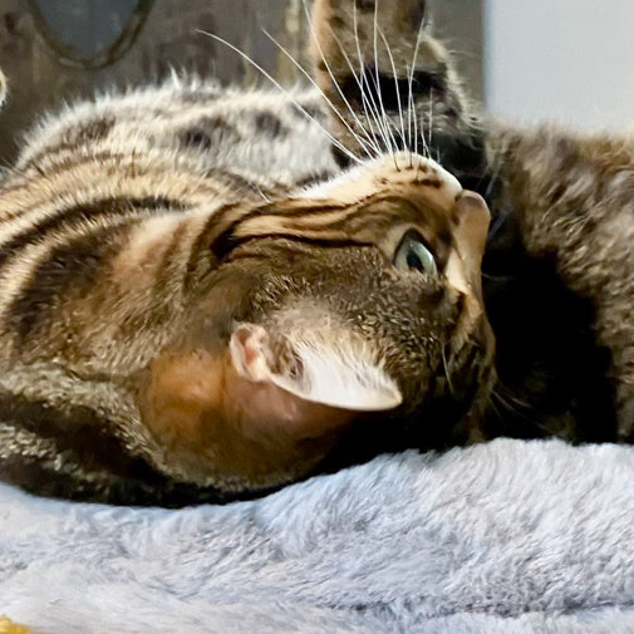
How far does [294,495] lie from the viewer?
2.34 feet

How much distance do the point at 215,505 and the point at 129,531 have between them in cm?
5

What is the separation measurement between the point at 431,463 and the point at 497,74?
2.42 m

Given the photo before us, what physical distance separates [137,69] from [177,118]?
5.54 feet

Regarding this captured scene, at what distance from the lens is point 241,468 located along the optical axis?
738 mm

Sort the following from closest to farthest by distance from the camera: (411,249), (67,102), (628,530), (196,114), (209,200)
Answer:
(628,530)
(411,249)
(209,200)
(196,114)
(67,102)

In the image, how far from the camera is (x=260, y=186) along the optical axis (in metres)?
1.02

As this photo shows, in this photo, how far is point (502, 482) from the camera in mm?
699

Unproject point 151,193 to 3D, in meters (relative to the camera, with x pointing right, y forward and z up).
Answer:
(-0.11, 0.99, 0.08)

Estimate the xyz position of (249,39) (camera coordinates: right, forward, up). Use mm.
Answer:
(-125, 2651, 508)

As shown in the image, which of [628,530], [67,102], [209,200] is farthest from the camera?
[67,102]

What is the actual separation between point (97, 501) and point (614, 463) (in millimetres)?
278

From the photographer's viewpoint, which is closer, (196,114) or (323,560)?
(323,560)

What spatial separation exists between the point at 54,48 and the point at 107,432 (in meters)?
2.30

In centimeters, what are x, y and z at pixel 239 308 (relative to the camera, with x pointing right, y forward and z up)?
(-4, 74, 0)

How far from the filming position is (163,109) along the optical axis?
1.25 m

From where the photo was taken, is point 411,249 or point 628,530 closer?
point 628,530

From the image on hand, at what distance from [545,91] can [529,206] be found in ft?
6.55

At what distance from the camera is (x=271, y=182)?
105 cm

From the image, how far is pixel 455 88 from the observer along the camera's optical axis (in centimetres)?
116

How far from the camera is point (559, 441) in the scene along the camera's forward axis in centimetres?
80

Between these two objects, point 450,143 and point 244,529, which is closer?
point 244,529

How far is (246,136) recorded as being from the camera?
1.19 m
